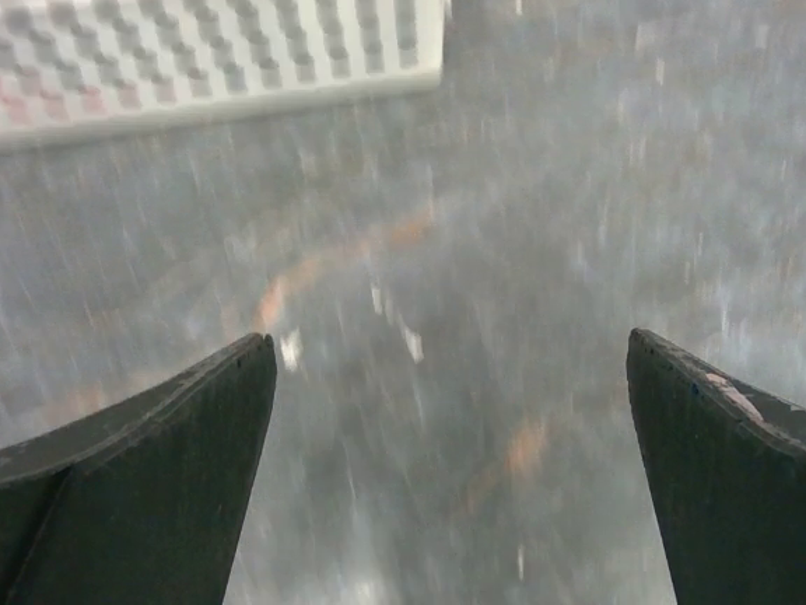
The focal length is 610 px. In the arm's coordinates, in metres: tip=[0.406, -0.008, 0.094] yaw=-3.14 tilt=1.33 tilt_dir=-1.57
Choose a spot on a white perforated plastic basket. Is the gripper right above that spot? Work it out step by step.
White perforated plastic basket: at (9, 59)
Where the gripper would land: (454, 418)
Gap right in the image ≈ -0.163 m
Gap up in the image ≈ 0.118 m
Image right, in the arm's axes = (cos(yaw), sin(yaw)) = (cos(-3.14), sin(-3.14)) = (-1.000, -0.002)
Image up, in the arm's axes = (-sin(yaw), cos(yaw)) = (0.002, -1.000)
Move = gap right * image right + gap up * image up = -0.163 * (-1.000, -0.002) + 0.118 * (0.002, -1.000) = (0.163, -0.118) m
Goal = tip + move = (0.406, -0.008) + (0.163, -0.118) = (0.569, -0.126) m
Distance to move = sqrt(0.163^2 + (-0.118)^2) = 0.201 m
Lined up (within 0.02 m)? 0.201 >= 0.02, so no
